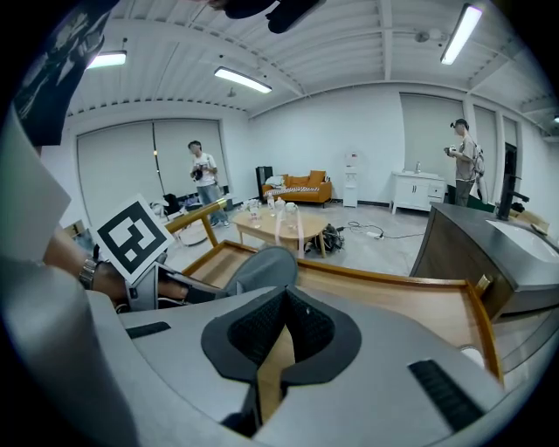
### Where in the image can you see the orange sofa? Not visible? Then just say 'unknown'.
(301, 182)

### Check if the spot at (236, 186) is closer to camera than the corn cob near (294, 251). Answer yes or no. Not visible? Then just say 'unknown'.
unknown

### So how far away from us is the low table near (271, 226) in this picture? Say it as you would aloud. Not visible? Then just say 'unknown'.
One hundred five centimetres.

